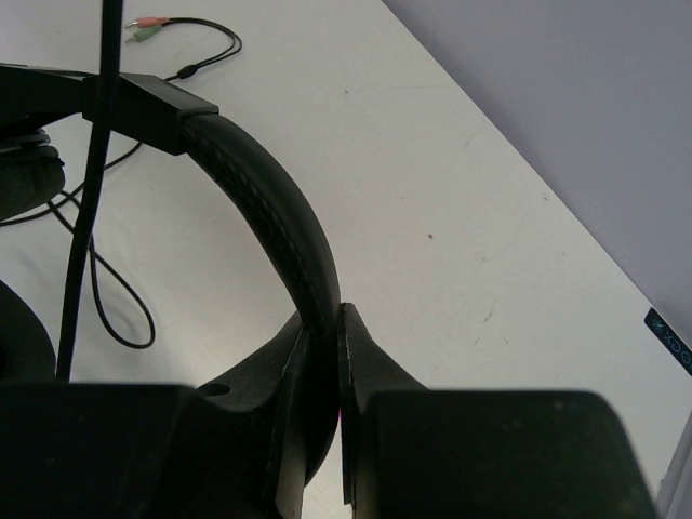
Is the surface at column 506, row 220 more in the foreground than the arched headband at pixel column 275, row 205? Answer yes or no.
No.
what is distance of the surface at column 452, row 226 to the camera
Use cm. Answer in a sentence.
As far as I can tell, the surface at column 452, row 226 is 50.6 cm from the camera.
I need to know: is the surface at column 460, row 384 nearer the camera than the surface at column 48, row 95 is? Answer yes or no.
No.
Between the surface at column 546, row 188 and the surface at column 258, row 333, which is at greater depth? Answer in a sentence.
Of the surface at column 546, row 188 and the surface at column 258, row 333, the more distant from the viewpoint is the surface at column 546, row 188.
